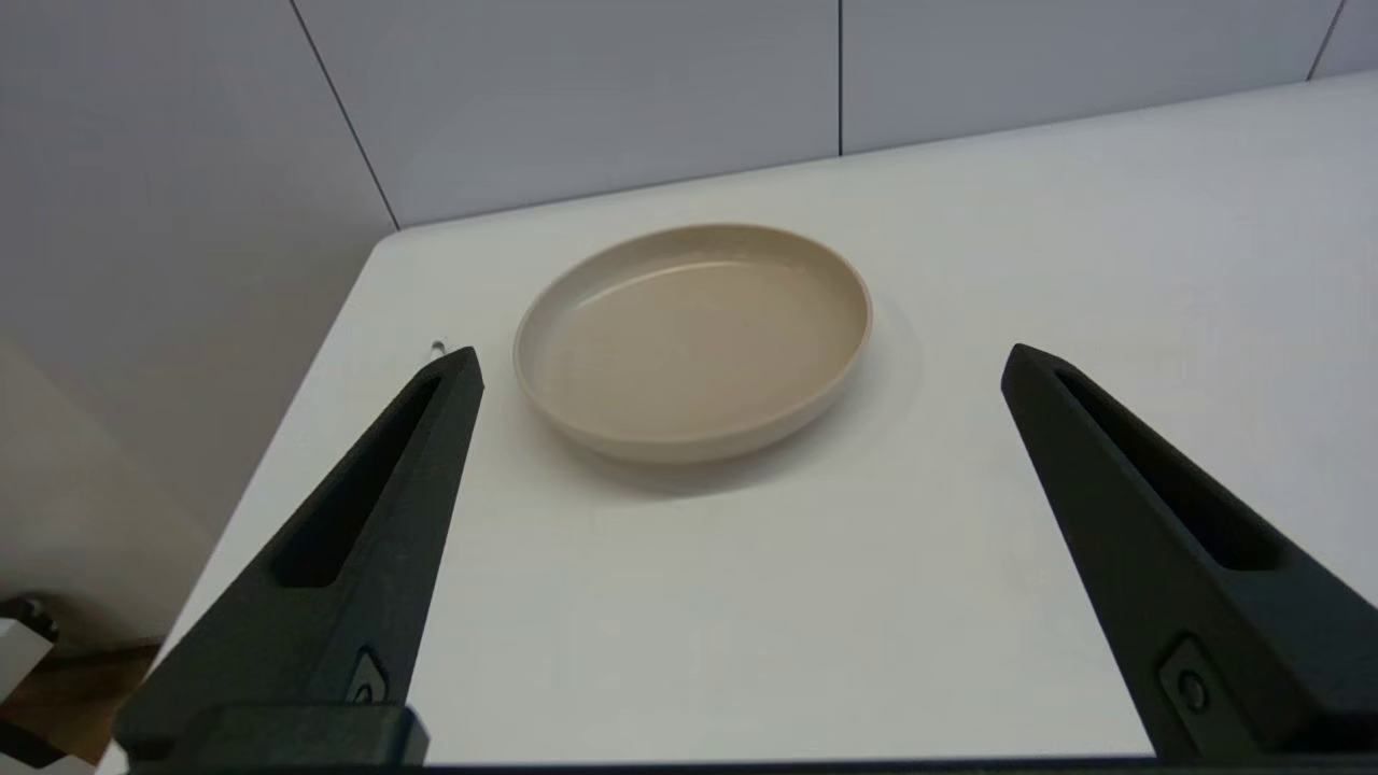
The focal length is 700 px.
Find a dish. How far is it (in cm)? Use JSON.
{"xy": [694, 335], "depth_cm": 44.4}
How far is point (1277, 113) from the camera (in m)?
0.566
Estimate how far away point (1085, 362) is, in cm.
38.7
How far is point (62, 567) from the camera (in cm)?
97.0
